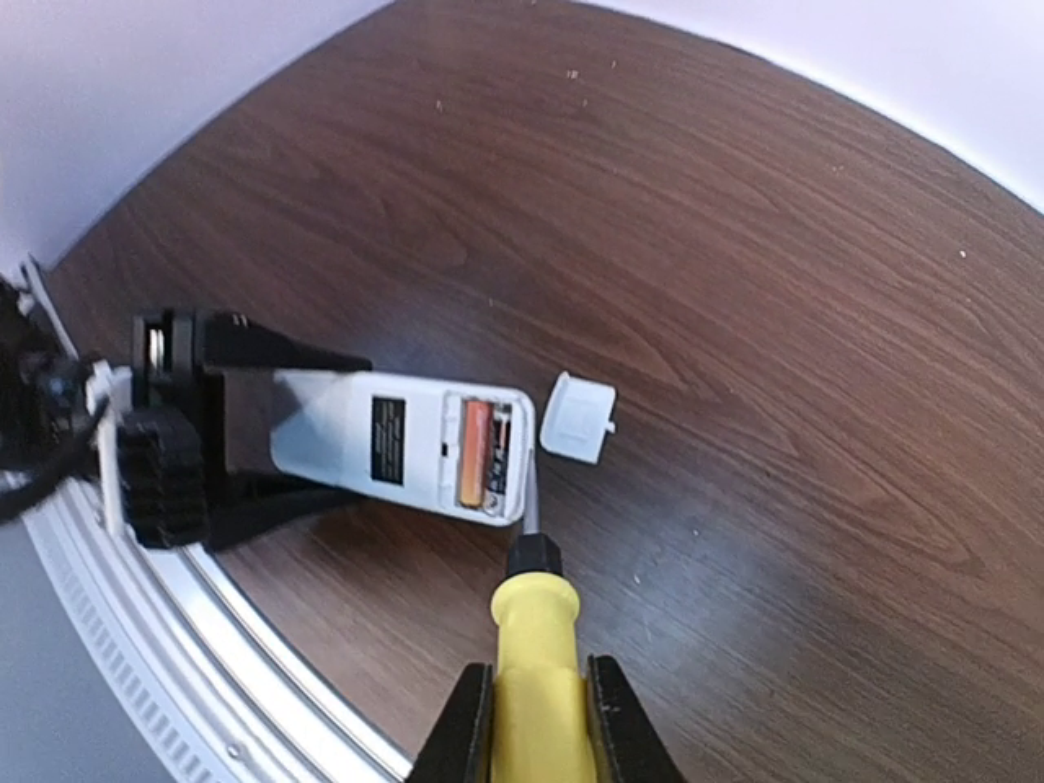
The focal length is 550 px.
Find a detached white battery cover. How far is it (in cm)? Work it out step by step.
Pixel: (578, 416)
Endpoints: (569, 456), (591, 382)
Apparent size = √((591 − 569)² + (456 − 382)²) = 77 px
True size ≈ 4.8 cm
Depth = focal length × true size ÷ apparent size = 550 × 4.8 ÷ 77 = 34.3 cm
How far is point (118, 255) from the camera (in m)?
0.45
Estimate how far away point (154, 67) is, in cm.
47.3
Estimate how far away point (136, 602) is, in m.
0.29
